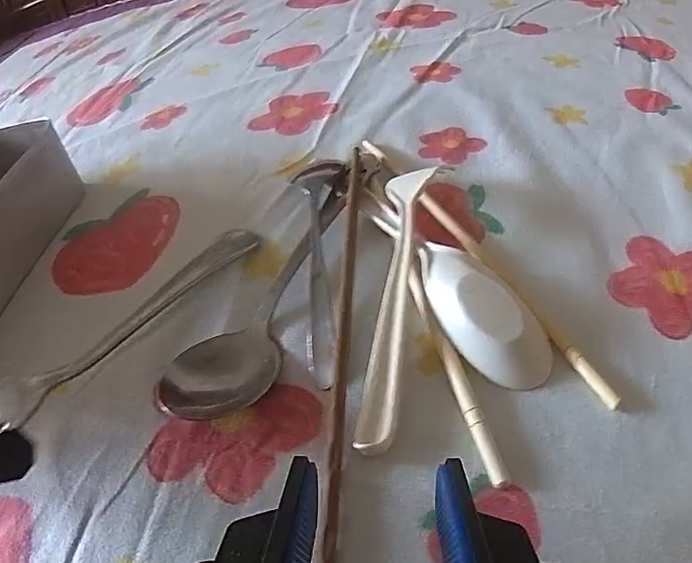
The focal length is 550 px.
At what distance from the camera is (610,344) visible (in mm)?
180

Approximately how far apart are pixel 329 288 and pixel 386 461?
81mm

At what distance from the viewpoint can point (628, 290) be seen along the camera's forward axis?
196 mm

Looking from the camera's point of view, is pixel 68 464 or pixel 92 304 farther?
pixel 92 304

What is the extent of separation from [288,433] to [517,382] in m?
0.080

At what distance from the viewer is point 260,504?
0.163 meters

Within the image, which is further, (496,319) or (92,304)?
(92,304)

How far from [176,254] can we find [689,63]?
0.376 m

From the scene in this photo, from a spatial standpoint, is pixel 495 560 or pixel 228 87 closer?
pixel 495 560

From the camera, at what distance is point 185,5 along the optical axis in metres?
0.611

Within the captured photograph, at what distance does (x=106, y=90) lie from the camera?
452 mm

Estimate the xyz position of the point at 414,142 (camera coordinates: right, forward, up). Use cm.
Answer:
(3.6, 28.8, 7.6)

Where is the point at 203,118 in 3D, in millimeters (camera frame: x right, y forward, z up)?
(-99, 358, 114)

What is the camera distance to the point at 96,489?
0.575ft

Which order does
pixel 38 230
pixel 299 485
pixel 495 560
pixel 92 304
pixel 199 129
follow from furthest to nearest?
1. pixel 199 129
2. pixel 38 230
3. pixel 92 304
4. pixel 299 485
5. pixel 495 560

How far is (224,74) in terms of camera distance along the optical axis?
0.407 meters

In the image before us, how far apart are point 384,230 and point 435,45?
21.5 cm

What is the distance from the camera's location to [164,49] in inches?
19.42

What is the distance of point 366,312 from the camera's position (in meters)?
0.210

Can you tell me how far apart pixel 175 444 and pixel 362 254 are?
110mm

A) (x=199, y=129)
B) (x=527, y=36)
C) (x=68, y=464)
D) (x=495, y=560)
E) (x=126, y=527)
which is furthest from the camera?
(x=527, y=36)

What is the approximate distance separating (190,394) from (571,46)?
1.163 feet

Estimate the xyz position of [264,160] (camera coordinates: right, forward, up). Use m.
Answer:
(-0.046, 0.301, 0.068)
